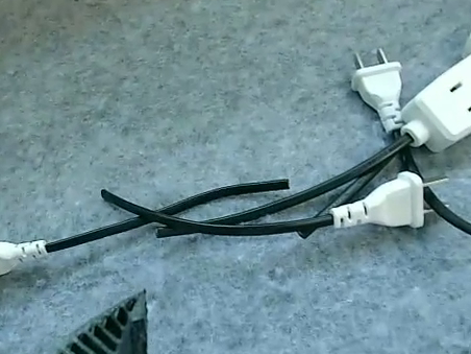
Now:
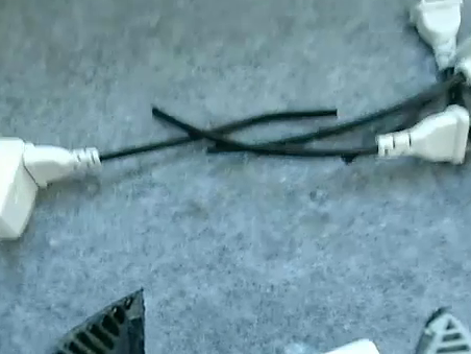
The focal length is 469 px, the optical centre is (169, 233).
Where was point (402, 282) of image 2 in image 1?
out of view
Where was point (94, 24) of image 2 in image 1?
[40, 111]
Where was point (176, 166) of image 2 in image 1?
[129, 251]
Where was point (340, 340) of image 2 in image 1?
out of view
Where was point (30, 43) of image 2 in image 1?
out of view
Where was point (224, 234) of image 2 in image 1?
[182, 323]
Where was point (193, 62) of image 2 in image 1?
[142, 141]
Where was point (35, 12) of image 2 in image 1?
out of view
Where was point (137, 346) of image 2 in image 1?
on the gripper
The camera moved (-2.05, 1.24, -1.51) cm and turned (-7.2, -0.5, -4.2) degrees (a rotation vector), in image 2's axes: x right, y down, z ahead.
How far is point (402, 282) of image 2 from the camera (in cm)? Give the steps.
In image 1: out of view, so can't triangulate
Depth by eye ~ 20.1 cm
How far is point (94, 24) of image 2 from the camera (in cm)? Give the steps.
In image 1: (40, 111)
Lens distortion: small
Corrected for the turn = (40, 111) rotated by (7.2, 0.5, 4.2) degrees = (51, 36)
Parallax in x = 51 - 94 = -43 px
Pixels from centre = 51 - 169 = -118 px
Depth = (focal length * move right - pixels from centre * move ahead) / parallax = (469 * (-2.05) - (-118) * (-1.51)) / (-43) = (-961.45 - 178.18) / (-43) = -1139.63 / (-43) = 26.5 cm
